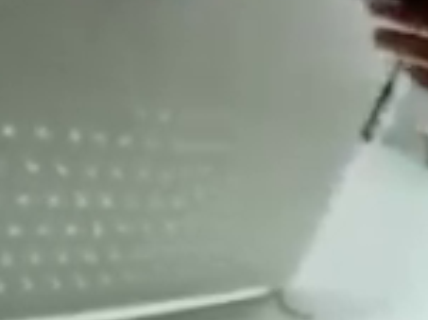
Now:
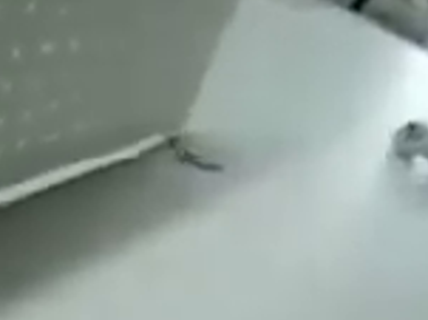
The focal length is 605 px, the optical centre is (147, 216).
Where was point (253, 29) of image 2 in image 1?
[367, 204]
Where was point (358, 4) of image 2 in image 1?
out of view
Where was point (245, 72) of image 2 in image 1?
[349, 242]
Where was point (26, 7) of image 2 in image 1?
[165, 170]
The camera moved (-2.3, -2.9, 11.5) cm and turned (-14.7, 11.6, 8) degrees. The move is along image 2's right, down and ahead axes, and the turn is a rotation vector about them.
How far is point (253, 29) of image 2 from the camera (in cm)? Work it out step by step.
In image 1: (367, 204)
Lens distortion: too large to triangulate
Depth ≈ 114.5 cm
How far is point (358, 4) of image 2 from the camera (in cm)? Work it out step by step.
In image 1: out of view, so can't triangulate
Depth ≈ 204.1 cm
